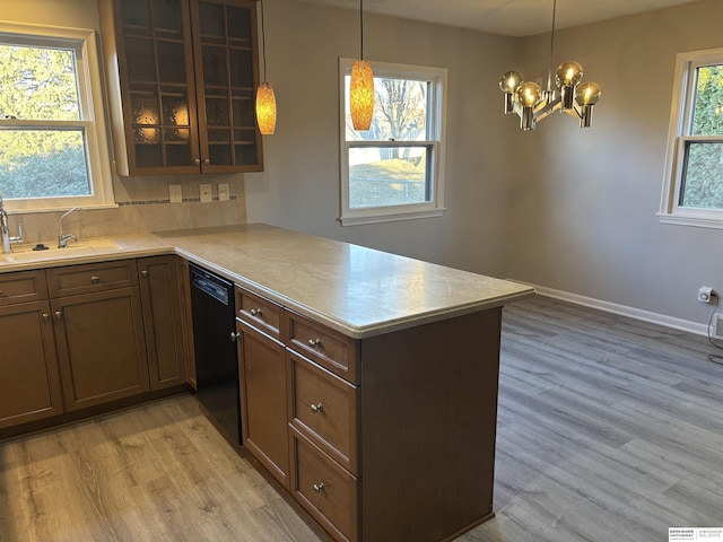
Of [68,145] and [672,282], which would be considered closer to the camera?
[68,145]

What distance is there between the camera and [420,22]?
4.34m

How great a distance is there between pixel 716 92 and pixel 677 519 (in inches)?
125

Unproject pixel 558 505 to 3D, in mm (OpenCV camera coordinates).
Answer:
(815, 970, 2186)

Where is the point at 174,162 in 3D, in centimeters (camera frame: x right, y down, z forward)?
(-112, -65, 317)

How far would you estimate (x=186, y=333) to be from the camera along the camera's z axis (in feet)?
9.93

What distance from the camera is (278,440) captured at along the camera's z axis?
7.02 feet

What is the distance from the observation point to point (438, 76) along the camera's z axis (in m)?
4.55

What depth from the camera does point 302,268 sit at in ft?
7.64

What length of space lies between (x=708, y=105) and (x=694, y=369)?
6.41 feet

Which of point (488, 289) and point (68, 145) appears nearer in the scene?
point (488, 289)

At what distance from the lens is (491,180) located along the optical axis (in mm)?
5168

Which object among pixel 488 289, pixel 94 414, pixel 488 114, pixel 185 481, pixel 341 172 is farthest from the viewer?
pixel 488 114

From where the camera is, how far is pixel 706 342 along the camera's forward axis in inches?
156

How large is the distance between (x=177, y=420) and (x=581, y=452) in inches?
82.5

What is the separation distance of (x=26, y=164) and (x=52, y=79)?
1.70 feet

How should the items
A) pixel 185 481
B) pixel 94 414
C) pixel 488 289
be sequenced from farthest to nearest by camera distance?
pixel 94 414 > pixel 185 481 > pixel 488 289

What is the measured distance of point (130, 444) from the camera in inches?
104

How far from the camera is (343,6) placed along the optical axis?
3.84 meters

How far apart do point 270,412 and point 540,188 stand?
12.7ft

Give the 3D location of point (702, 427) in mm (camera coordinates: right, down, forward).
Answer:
(1794, 824, 2783)

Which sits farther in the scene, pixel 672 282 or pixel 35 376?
pixel 672 282

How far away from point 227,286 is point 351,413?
0.99 metres
